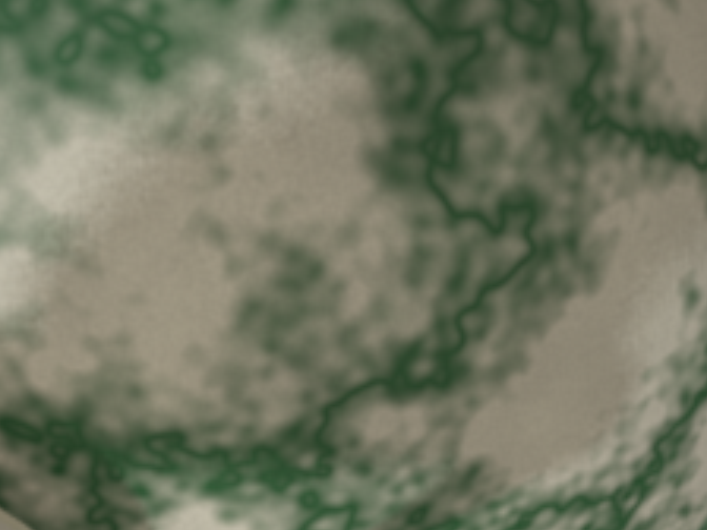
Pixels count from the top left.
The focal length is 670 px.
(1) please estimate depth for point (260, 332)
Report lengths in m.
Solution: 0.101 m or so.
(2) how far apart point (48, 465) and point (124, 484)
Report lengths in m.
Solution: Approximately 0.014 m.
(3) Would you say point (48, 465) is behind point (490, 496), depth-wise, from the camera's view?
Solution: no
